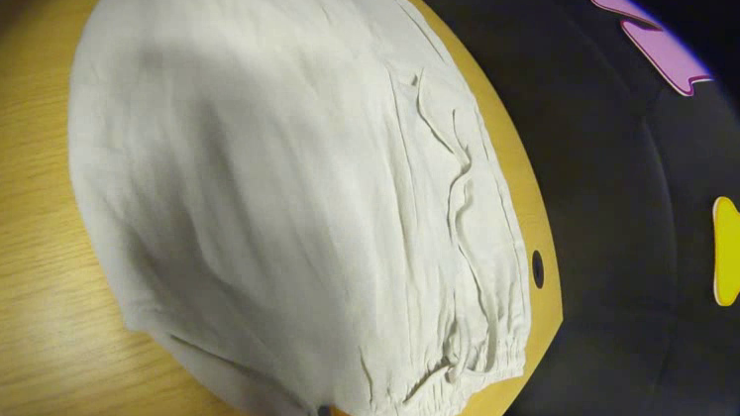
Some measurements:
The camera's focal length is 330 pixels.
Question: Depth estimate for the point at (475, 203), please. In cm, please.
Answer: 27.9cm

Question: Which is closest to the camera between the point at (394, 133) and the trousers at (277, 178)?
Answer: The trousers at (277, 178)

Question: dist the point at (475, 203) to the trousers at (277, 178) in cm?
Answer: 19.1cm

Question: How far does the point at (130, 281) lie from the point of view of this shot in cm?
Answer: 9.1cm

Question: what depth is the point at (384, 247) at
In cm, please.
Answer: 18.1cm

